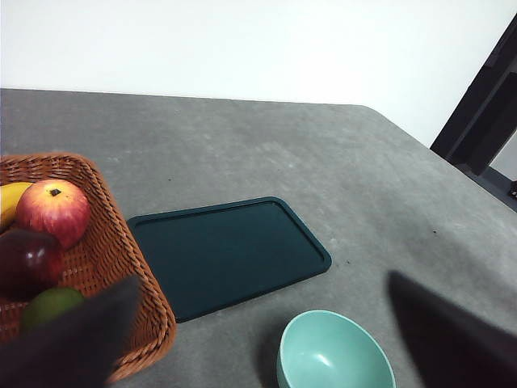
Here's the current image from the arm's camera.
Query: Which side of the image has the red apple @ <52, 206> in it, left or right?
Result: Left
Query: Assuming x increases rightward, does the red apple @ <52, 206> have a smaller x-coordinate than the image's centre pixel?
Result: Yes
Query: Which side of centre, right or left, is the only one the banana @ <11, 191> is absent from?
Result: Right
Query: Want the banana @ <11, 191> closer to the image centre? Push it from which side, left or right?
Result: Left
